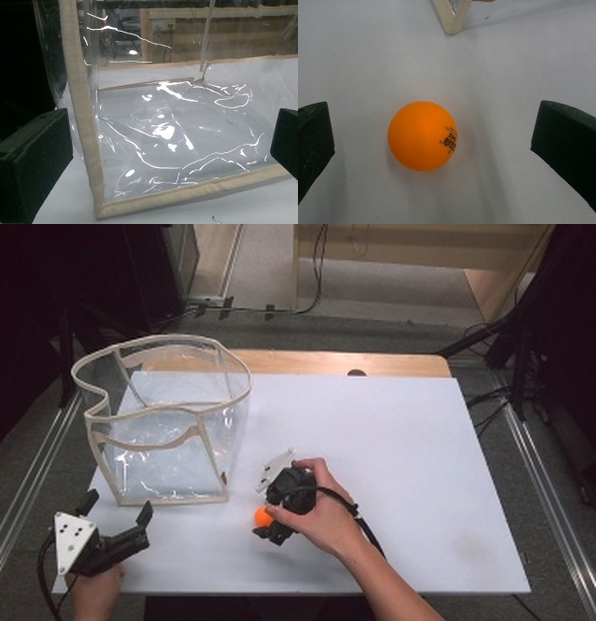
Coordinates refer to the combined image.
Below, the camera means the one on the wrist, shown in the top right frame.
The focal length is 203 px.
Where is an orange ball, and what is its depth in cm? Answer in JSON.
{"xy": [422, 136], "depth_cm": 10.2}
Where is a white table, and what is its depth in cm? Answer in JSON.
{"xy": [360, 56], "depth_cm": 15.7}
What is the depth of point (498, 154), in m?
0.133
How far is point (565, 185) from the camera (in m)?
0.127
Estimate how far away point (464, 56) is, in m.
0.153
